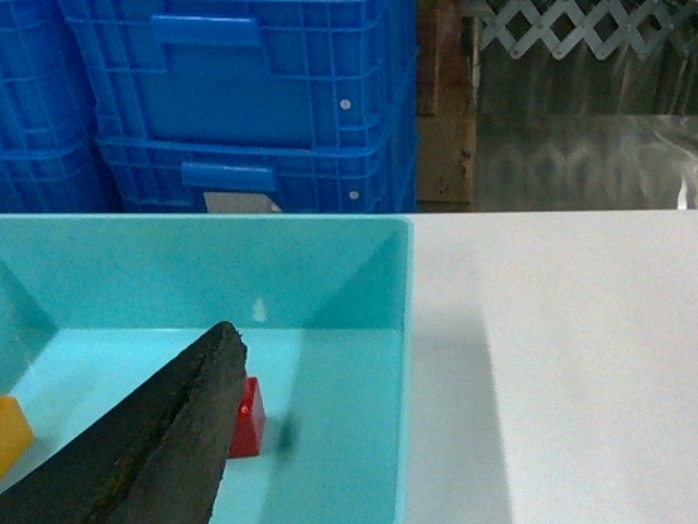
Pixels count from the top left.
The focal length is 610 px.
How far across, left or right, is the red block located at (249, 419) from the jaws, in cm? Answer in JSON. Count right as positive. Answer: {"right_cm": -12.1}
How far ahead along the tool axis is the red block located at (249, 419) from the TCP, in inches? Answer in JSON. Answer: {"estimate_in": 6.6}
